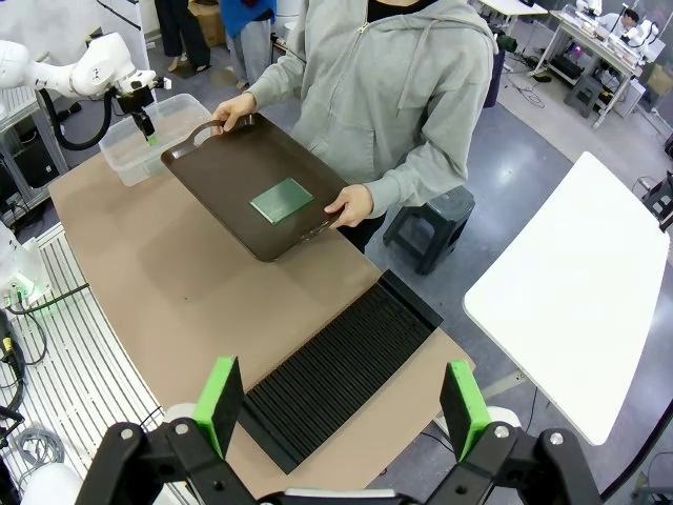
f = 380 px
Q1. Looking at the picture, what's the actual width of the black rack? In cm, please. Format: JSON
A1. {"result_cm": 17.6}

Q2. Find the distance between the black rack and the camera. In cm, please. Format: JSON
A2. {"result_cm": 77.7}

